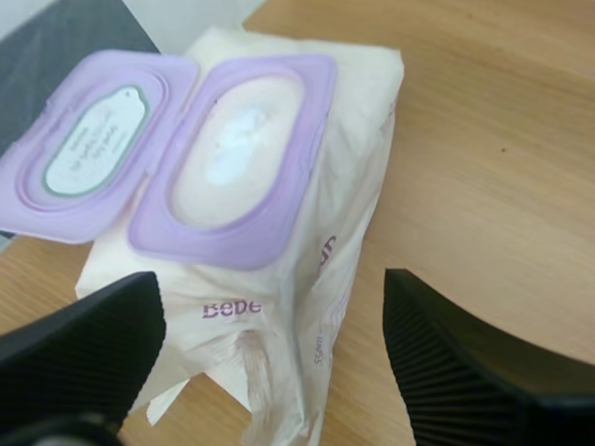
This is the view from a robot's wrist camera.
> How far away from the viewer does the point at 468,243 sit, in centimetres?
From the lens, the point at 468,243 is about 21.8 cm away.
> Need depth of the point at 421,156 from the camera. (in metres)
From the viewpoint of this photo, the point at 421,156 is 0.247 m away.
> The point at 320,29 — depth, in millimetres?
From the viewpoint of this photo, the point at 320,29 is 312 mm away.
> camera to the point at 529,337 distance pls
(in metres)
The point at 529,337 is at a depth of 0.192 m.
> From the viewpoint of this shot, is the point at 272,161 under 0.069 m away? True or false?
False.
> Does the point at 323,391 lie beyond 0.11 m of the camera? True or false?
True.
